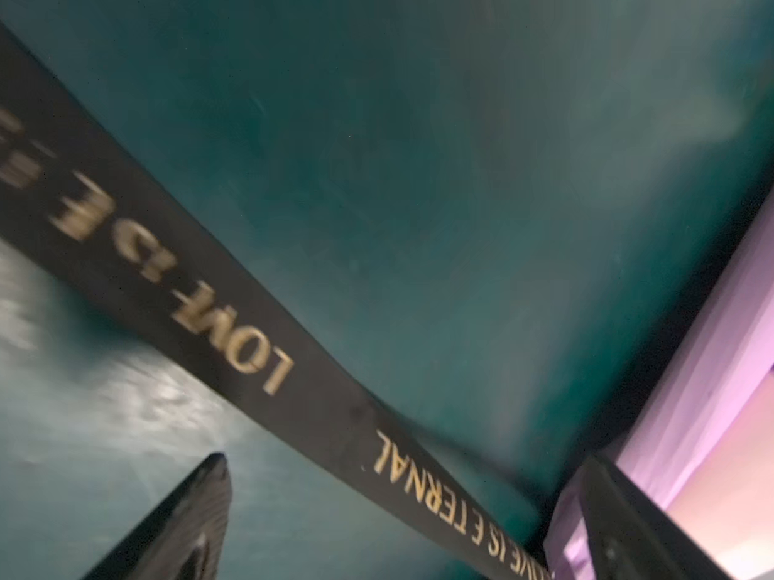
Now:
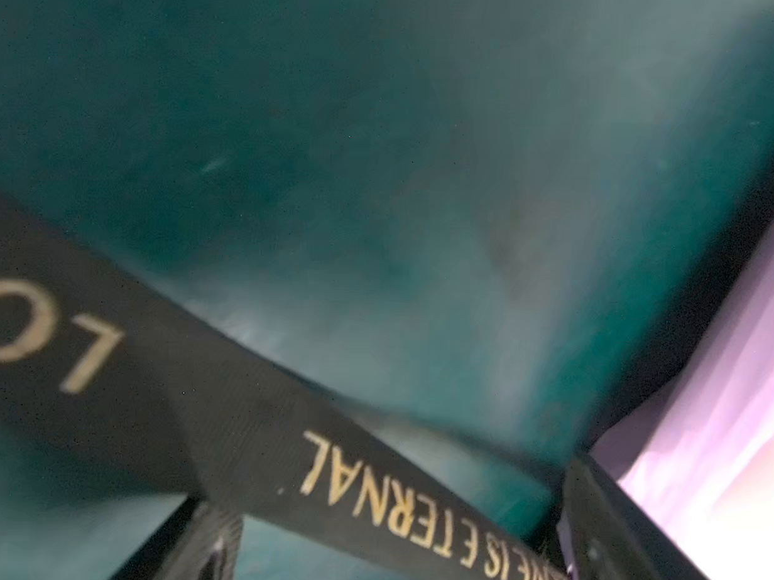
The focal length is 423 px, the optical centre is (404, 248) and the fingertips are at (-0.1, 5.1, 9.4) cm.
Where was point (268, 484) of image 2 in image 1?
[355, 461]
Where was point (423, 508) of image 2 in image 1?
[447, 495]
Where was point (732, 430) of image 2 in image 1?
[674, 456]
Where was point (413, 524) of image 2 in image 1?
[441, 505]
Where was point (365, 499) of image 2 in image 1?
[412, 482]
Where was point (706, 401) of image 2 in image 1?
[655, 433]
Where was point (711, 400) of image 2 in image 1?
[659, 433]
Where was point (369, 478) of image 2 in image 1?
[414, 468]
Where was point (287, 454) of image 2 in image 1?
[366, 444]
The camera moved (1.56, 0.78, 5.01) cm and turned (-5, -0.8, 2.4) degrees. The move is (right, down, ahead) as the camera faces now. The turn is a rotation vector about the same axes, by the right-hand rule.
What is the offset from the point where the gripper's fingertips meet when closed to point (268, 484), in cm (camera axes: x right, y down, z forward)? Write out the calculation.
In image 1: (355, 461)
Lens distortion: small
Without the rotation = (355, 461) rotated by (5, 0.8, -2.4) degrees = (371, 418)
Shift in x = 371 - 268 = 103 px
Pixels from centre = 371 - 404 = -33 px
Depth = (focal length * move right - pixels from centre * move ahead) / shift = (423 * 1.56 - (-33) * 5.01) / 103 = (659.88 - (-165.33)) / 103 = 825.21 / 103 = 8.0 cm
Right of the camera: about -2.6 cm
Down from the camera: about 4.2 cm
From the fingertips = (right, down, depth) - fingertips = (-2.6, 4.2, 8.0) - (-0.1, 5.1, 9.4) = (-2.5, -0.9, -1.4) cm
Between the fingers? maybe
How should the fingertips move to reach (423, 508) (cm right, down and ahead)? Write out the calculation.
In image 1: (447, 495)
Lens distortion: small
Without the rotation = (447, 495) rotated by (5, 0.8, -2.4) degrees = (460, 446)
Shift in y = 446 - 508 = -62 px
Pixels from centre = 446 - 248 = 198 px
Depth = (focal length * move down - pixels from centre * move ahead) / shift = (423 * 0.78 - 198 * 5.01) / (-62) = (329.94 - 991.98) / (-62) = -662.04 / (-62) = 10.7 cm
Right of the camera: about 0.5 cm
Down from the camera: about 6.2 cm
From the fingertips = (right, down, depth) - fingertips = (0.5, 6.2, 10.7) - (-0.1, 5.1, 9.4) = (0.6, 1.1, 1.3) cm
Between the fingers? maybe
